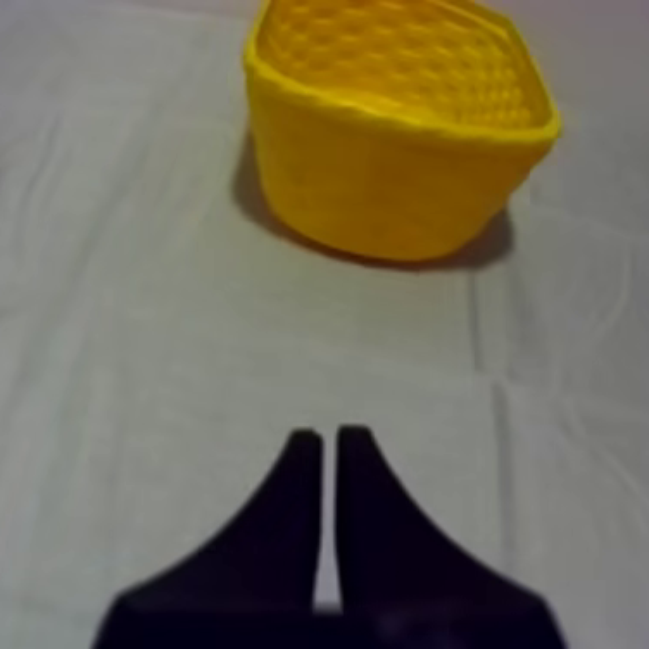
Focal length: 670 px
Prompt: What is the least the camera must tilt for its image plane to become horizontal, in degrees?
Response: 43 deg

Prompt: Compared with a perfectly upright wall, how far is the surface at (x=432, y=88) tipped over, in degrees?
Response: 14 deg

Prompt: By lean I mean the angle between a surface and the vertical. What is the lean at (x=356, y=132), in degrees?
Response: 10 deg

